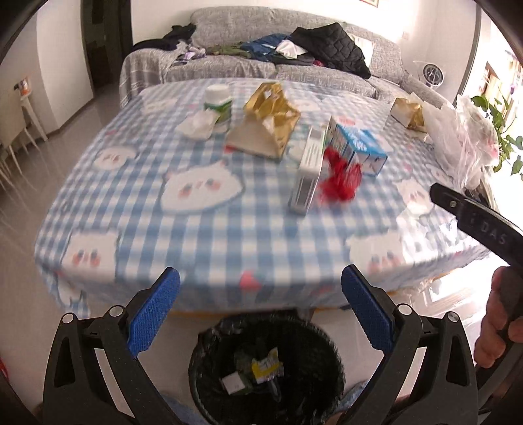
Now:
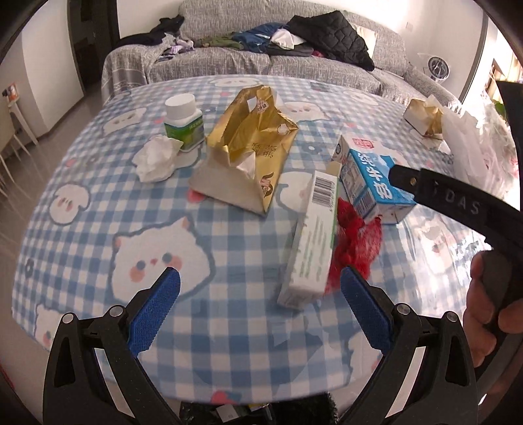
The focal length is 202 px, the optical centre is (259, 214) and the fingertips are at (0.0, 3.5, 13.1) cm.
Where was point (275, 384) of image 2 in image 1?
[292, 265]
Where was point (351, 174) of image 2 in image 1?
[338, 139]
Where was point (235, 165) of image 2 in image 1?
[262, 122]
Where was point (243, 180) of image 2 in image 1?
[265, 136]
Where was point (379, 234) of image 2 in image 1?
[359, 175]
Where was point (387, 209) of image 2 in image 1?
[365, 160]
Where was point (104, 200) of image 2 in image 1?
[153, 152]
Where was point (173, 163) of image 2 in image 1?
[212, 129]
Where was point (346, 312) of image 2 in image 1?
[341, 221]
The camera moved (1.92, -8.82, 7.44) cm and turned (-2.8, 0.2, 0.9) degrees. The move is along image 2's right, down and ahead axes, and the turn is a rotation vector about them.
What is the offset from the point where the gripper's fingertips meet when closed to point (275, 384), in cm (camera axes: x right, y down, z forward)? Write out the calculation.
Same point in image 1: (292, 265)
Lens distortion: too large to triangulate
Estimated depth ≈ 11.1 cm
Right of the camera ≈ 1.1 cm
Down from the camera ≈ 12.8 cm
From the fingertips = (right, down, depth) - fingertips = (1.1, 12.8, 11.1) - (0.0, 3.5, 13.1) = (1.1, 9.3, -2.0) cm
Between the fingers? no
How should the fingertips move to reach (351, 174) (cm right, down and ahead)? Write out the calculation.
Same point in image 1: (338, 139)
Lens distortion: too large to triangulate
Estimated depth ≈ 20.0 cm
Right of the camera ≈ 10.0 cm
Down from the camera ≈ -4.4 cm
From the fingertips = (right, down, depth) - fingertips = (10.0, -4.4, 20.0) - (0.0, 3.5, 13.1) = (10.0, -7.9, 6.9) cm
Between the fingers? no
